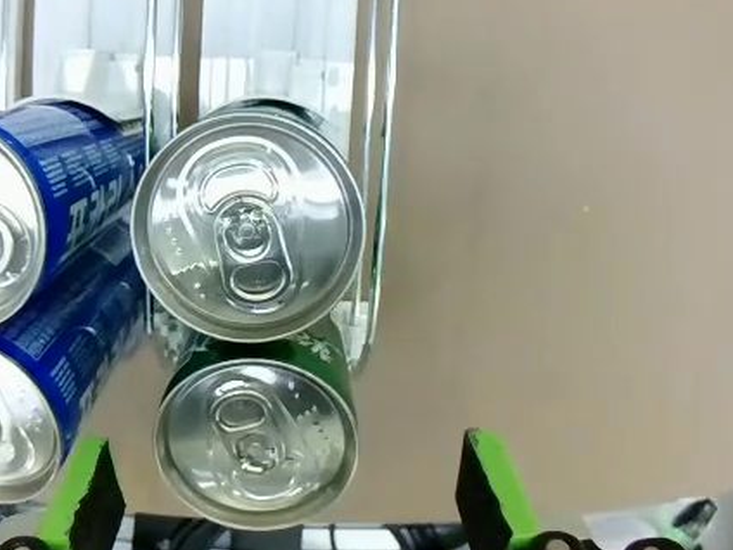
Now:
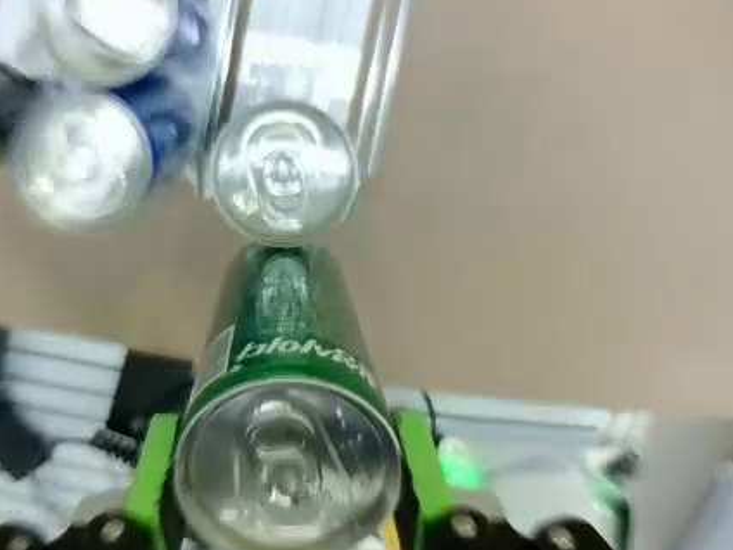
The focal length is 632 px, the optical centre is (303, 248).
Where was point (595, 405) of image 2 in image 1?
[666, 495]
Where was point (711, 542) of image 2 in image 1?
out of view
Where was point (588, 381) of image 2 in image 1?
[657, 473]
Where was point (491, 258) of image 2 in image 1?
[537, 367]
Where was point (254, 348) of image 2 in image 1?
moved
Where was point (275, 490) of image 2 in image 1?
moved
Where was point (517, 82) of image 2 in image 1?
[551, 152]
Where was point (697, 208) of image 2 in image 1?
out of view
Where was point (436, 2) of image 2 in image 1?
[437, 66]
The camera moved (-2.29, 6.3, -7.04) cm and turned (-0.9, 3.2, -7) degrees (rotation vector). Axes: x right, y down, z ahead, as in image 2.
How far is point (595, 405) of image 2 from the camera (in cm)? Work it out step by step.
Match in image 1: (666, 495)
Lens distortion: too large to triangulate
Depth ≈ 42.0 cm
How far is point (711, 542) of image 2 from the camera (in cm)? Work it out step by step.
Match in image 1: out of view, so can't triangulate
Depth ≈ 147.2 cm
